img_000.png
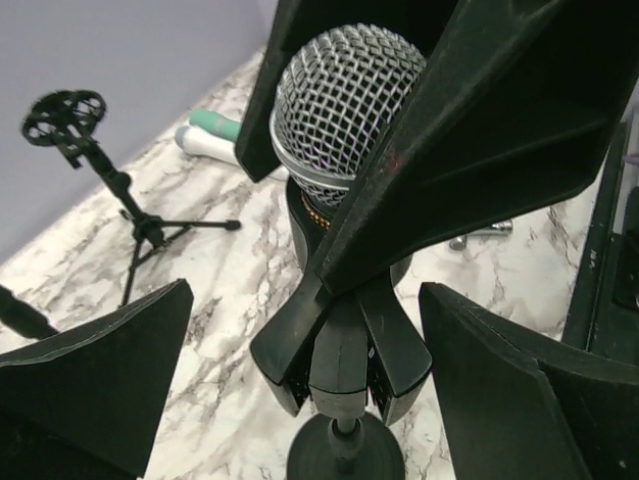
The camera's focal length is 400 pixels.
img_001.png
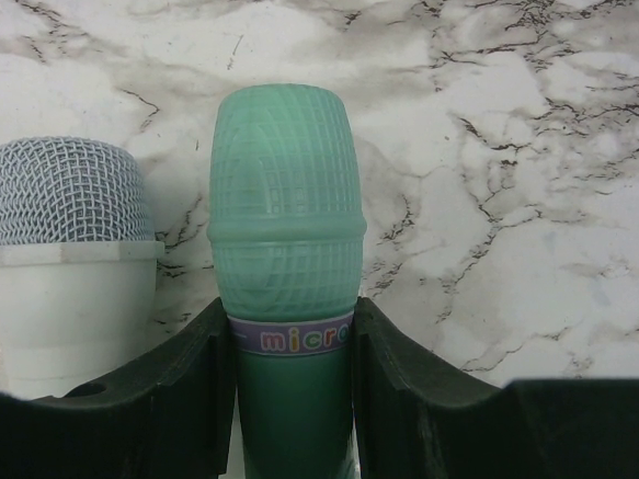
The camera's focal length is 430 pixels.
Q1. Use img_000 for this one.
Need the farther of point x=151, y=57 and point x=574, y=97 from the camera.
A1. Point x=151, y=57

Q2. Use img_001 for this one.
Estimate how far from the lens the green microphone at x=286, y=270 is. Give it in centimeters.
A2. 10.6 centimetres

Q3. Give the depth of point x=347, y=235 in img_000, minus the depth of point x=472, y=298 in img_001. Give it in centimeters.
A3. -6.9 centimetres

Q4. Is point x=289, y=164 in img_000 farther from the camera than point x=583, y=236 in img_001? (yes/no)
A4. No

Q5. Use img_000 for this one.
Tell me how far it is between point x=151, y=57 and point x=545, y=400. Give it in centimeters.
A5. 78.4 centimetres

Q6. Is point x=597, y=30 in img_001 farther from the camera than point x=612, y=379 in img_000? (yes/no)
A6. Yes

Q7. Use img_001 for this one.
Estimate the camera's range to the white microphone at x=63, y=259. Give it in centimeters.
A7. 10.2 centimetres

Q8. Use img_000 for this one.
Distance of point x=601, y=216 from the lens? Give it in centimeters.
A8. 52.2 centimetres

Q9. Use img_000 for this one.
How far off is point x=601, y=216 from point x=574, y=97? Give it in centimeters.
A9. 53.2 centimetres

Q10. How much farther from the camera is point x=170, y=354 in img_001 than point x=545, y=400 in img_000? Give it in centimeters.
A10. 2.2 centimetres

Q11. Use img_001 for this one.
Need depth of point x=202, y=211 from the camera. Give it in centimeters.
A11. 15.4 centimetres

